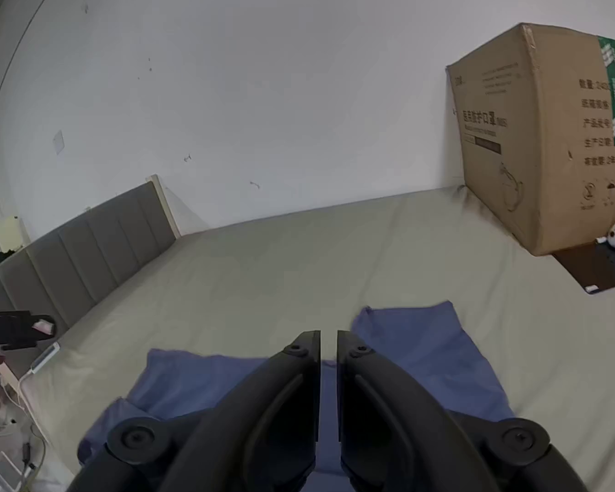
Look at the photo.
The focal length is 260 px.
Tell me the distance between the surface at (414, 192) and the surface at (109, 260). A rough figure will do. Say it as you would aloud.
One hundred thirty-five centimetres.

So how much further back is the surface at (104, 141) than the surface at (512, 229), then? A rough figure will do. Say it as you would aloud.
Seventy-three centimetres.

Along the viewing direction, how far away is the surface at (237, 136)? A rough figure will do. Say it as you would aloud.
One hundred eight centimetres.

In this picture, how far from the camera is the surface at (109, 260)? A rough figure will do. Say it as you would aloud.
Ninety-five centimetres.

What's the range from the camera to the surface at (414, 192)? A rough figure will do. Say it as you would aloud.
Ninety-nine centimetres.

